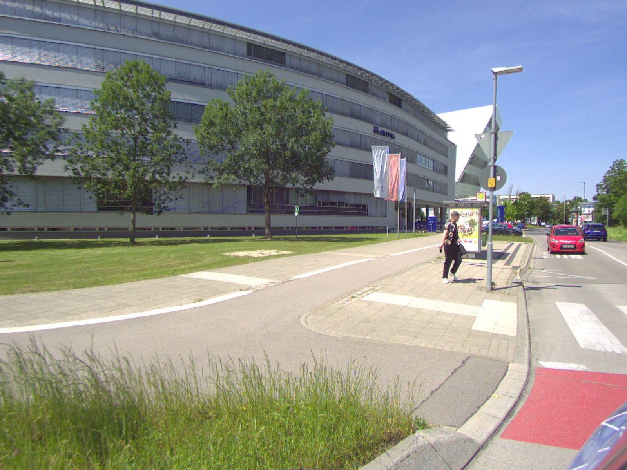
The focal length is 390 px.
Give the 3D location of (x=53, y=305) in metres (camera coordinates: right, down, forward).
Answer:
(-4.48, 1.16, 6.58)

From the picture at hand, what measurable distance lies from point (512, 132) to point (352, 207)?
36404 millimetres

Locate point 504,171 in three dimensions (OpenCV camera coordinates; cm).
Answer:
(443, -143, 918)

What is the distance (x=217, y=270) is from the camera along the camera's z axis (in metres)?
10.6

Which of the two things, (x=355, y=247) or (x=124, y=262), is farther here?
(x=355, y=247)

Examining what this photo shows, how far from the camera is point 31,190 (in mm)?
29236

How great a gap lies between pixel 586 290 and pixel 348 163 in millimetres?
35420

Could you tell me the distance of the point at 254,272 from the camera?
10.5 m

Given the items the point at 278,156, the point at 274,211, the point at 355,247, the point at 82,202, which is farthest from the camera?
the point at 274,211

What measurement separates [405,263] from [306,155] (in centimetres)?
1258

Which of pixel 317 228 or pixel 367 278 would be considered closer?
pixel 367 278

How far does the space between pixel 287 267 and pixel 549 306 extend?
264 inches

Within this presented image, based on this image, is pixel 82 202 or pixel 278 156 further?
pixel 82 202

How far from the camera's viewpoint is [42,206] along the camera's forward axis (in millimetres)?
29484

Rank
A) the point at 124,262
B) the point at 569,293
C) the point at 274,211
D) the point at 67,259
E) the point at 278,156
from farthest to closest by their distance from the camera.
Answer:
1. the point at 274,211
2. the point at 278,156
3. the point at 67,259
4. the point at 124,262
5. the point at 569,293

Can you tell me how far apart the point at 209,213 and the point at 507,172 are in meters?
29.2

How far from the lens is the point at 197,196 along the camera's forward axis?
1350 inches

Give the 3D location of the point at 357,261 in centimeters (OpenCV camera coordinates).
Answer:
(152, 87, 1352)

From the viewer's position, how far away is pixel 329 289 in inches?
333

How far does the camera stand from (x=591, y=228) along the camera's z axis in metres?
35.8

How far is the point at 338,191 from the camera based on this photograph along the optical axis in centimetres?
4360

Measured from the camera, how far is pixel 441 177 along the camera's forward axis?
6708 centimetres

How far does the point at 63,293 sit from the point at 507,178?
9.88m
